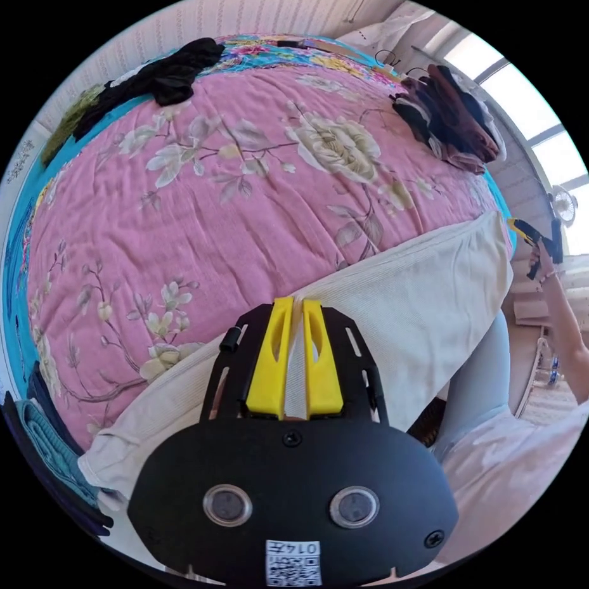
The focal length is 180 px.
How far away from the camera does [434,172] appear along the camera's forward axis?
275 millimetres

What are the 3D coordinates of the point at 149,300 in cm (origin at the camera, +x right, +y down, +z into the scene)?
(-16.3, 0.6, 16.2)

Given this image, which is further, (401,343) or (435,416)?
(435,416)

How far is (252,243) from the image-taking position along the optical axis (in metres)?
0.196

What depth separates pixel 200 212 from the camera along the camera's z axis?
18.7 centimetres

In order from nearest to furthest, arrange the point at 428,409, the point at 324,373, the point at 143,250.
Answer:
the point at 324,373 < the point at 143,250 < the point at 428,409

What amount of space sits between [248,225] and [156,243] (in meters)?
0.115

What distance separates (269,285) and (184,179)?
19.0cm

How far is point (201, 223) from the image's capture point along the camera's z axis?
186 mm

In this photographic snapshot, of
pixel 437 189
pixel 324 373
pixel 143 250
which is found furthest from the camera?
pixel 437 189

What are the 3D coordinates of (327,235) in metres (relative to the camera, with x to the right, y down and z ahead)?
(0.041, -0.073, 0.213)

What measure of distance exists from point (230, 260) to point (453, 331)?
34.6 centimetres

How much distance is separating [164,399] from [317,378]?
7.57 inches

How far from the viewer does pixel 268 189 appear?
0.689 ft

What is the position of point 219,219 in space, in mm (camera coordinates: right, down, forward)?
(-90, -89, 191)

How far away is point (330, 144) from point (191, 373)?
1.250 feet

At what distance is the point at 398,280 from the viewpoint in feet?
0.675

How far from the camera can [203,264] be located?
7.15 inches

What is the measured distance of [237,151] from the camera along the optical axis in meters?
0.205

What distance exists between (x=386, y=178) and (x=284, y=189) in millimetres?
176

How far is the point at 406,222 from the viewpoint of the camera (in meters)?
0.233

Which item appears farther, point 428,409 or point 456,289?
point 428,409

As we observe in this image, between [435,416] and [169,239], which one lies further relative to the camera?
[435,416]
